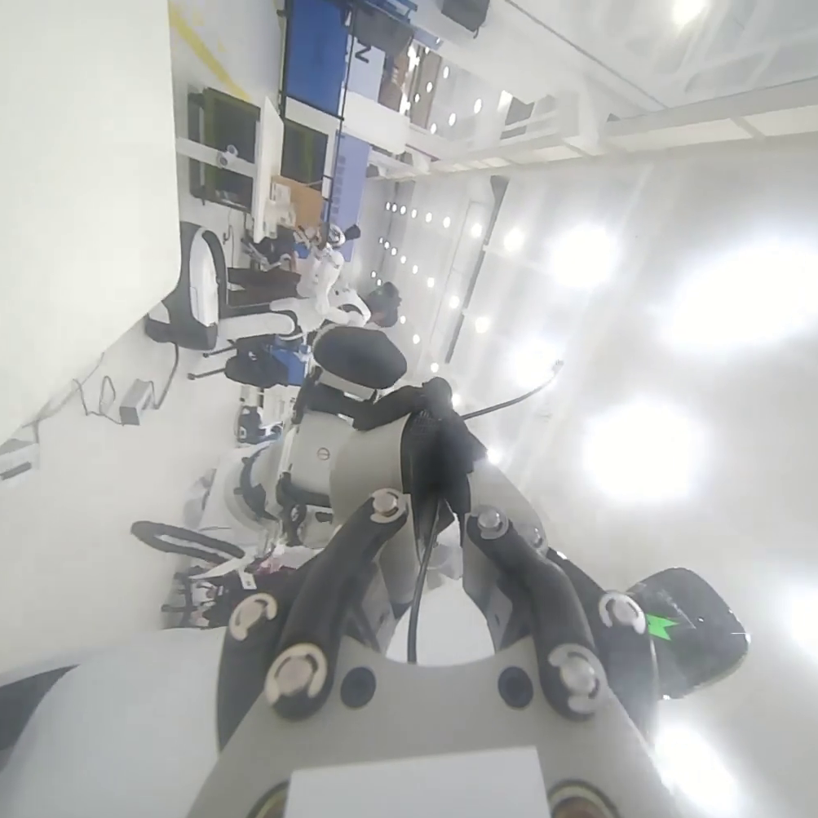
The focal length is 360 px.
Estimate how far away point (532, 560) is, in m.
0.082
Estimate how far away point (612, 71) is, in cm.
433.6
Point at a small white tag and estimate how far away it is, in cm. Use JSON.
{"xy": [482, 806], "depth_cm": 4.7}
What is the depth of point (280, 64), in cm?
443.9
